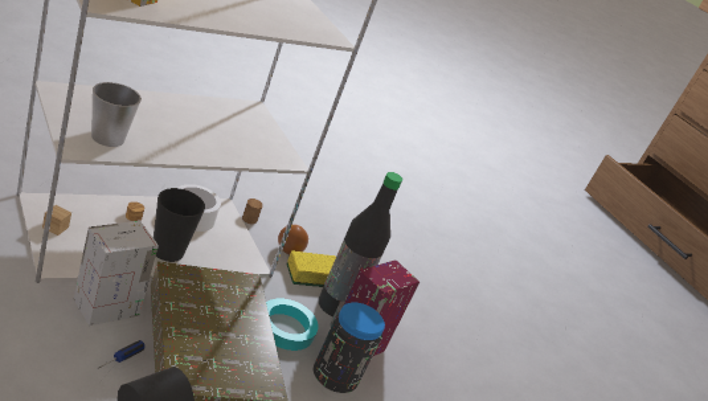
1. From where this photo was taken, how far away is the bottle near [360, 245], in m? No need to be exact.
1.4m
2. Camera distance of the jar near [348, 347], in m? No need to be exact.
1.3m
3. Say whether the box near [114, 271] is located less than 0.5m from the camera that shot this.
nope
